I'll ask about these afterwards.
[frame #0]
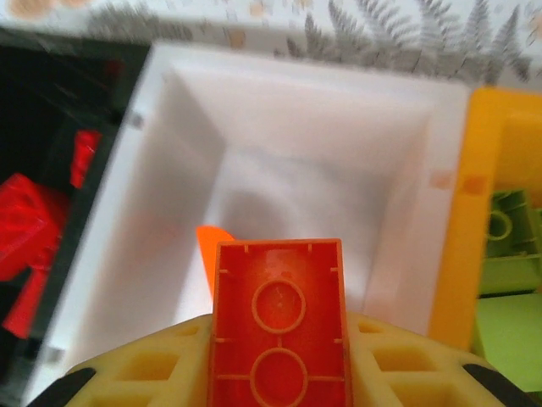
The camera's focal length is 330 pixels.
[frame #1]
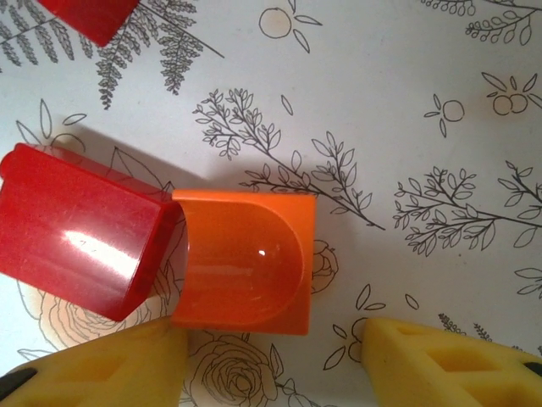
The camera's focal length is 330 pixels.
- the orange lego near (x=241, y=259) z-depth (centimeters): 7.9
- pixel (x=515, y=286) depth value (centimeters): 9.0
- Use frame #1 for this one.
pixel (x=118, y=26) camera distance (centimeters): 8.7
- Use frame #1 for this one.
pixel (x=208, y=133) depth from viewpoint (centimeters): 9.0
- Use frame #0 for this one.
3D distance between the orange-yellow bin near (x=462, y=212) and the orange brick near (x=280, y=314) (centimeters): 6.5
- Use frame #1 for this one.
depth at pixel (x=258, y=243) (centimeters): 7.7
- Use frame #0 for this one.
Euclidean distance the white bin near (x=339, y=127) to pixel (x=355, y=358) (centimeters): 10.0
